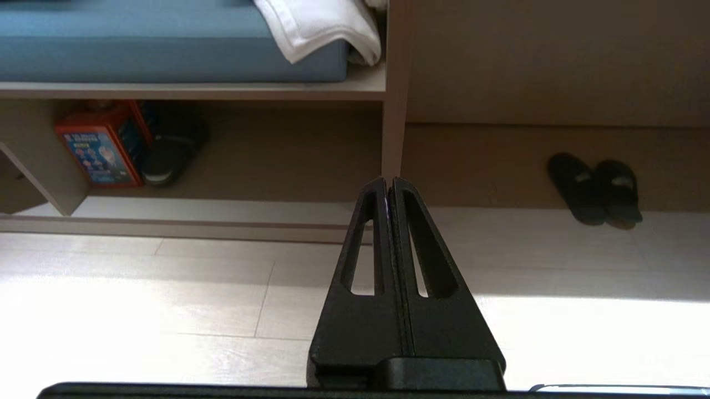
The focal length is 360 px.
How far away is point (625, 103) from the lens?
1.158 metres

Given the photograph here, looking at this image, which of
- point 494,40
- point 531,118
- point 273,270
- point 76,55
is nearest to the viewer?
point 76,55

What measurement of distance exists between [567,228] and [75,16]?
1.151 metres

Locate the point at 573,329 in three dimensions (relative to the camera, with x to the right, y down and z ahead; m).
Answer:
(0.460, 0.268, 0.759)

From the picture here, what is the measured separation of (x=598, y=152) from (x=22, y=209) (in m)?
1.657

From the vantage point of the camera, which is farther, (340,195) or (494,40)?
(494,40)

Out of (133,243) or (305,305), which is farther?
(133,243)

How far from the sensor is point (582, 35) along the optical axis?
1025 millimetres

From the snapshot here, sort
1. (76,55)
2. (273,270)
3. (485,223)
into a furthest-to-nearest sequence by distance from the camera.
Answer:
1. (485,223)
2. (273,270)
3. (76,55)

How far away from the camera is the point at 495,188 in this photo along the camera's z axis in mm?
1045

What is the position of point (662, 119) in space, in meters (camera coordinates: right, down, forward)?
(1.013, -0.276, 1.186)

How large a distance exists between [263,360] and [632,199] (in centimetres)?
101.4

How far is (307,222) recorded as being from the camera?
2.881 feet

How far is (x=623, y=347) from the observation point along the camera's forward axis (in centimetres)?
73.0

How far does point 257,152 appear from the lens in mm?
1066

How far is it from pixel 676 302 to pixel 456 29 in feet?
2.851

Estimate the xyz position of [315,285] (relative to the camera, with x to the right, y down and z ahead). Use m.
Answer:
(-0.096, 0.194, 0.849)

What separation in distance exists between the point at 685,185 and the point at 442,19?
84.7cm

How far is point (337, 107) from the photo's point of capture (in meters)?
1.163

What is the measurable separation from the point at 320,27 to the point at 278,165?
0.517 meters

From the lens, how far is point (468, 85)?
1.147m

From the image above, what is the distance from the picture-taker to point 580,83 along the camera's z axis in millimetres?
1122

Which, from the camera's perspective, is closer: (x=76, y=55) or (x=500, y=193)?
(x=76, y=55)
